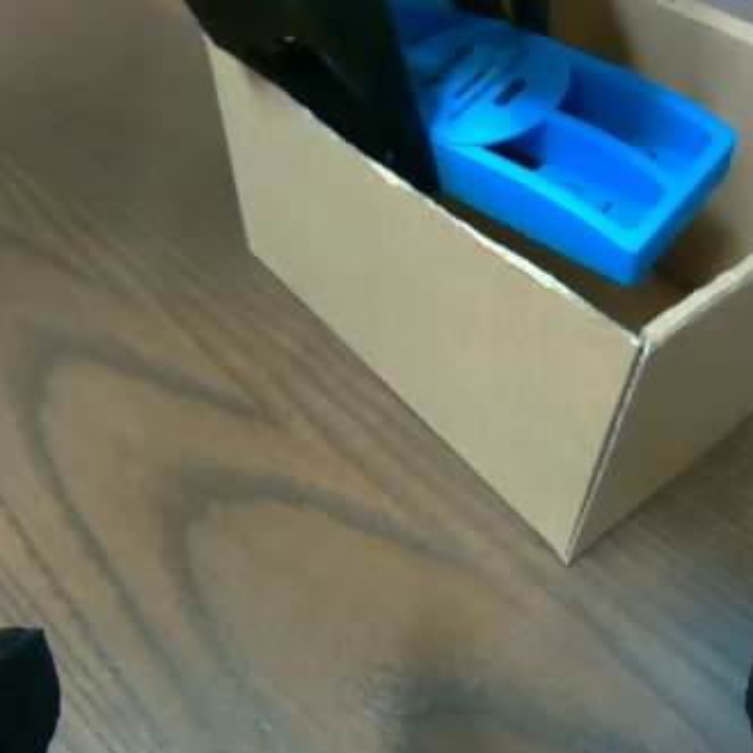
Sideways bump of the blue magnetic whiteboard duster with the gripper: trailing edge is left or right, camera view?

left

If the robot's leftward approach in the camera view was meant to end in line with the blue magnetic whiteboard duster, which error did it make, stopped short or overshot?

overshot

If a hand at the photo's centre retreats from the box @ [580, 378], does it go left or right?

left

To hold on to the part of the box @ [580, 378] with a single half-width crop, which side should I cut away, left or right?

left

